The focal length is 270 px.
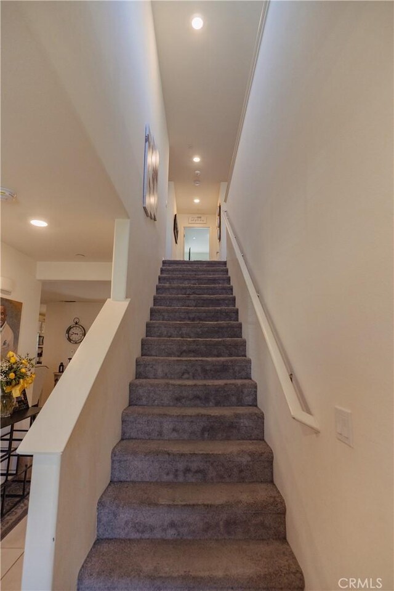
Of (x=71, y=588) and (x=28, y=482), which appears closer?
(x=71, y=588)

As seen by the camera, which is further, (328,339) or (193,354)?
(193,354)

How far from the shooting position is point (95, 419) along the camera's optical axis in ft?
4.97

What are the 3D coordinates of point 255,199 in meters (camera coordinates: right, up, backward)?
(0.53, 0.87, -2.48)

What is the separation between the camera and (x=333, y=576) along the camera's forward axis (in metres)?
1.03

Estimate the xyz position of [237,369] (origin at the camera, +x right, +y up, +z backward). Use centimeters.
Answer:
(37, -66, -246)

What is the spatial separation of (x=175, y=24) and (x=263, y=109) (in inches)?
86.9

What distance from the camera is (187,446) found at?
1.82m

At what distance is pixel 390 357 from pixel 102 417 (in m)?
1.49

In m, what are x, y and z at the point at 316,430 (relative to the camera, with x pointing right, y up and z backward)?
(0.51, -0.57, -1.16)

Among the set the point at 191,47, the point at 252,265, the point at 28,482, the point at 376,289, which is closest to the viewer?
the point at 376,289

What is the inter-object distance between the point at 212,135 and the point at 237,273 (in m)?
3.52

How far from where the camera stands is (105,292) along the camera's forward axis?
16.8 feet

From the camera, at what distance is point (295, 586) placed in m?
1.26

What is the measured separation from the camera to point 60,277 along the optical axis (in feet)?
11.3

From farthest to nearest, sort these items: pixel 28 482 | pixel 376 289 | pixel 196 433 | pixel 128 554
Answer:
pixel 28 482 > pixel 196 433 > pixel 128 554 > pixel 376 289

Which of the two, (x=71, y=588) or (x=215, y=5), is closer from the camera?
(x=71, y=588)

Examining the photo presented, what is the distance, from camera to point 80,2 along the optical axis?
121 cm

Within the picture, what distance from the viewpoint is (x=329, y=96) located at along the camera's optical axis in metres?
1.13

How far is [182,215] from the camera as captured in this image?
8.80 meters

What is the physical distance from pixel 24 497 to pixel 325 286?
11.3 feet

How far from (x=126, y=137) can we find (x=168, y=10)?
2.42 m

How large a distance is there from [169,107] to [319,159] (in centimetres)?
443
